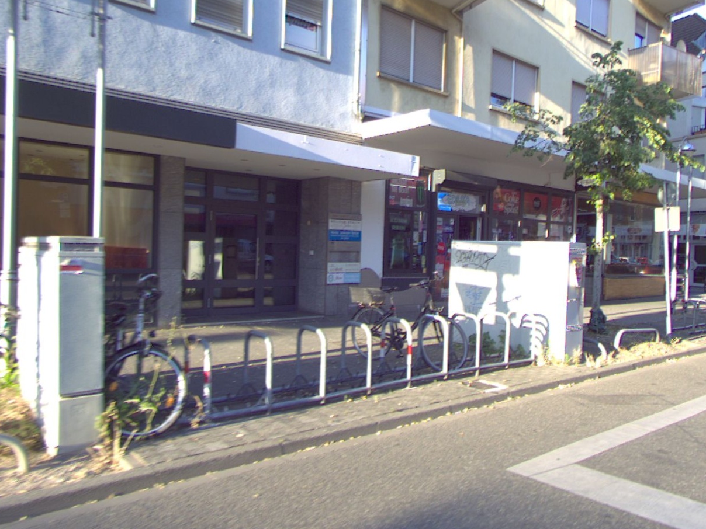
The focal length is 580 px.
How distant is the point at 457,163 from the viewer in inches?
558

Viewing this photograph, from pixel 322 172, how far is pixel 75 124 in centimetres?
515

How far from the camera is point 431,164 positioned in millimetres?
13530

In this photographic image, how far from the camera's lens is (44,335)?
26.6ft

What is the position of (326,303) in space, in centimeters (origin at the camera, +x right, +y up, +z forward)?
(-53, -75, 1160)

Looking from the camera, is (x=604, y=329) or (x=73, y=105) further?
(x=604, y=329)

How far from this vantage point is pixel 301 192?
12.2 metres

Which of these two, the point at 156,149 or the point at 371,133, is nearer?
the point at 156,149

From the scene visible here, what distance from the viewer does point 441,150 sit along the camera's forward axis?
45.1 ft

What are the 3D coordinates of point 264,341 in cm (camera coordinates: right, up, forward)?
(-131, -110, 853)

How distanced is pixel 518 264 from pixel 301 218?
510 cm

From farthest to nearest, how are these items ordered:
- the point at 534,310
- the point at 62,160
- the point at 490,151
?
1. the point at 490,151
2. the point at 62,160
3. the point at 534,310

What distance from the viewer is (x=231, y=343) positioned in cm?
830

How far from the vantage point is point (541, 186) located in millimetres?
16495

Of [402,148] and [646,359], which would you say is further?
[402,148]

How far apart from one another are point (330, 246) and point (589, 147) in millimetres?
5117

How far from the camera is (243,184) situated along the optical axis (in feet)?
46.2

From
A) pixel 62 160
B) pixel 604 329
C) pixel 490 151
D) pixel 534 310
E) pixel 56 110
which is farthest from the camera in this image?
pixel 490 151

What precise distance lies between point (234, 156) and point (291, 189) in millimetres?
3548

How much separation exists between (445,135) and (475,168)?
2635 millimetres

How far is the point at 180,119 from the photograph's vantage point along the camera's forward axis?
7.62 m

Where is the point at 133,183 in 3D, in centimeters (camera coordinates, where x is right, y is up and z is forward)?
(-344, 122, 891)

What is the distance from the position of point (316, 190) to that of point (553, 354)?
19.0 ft
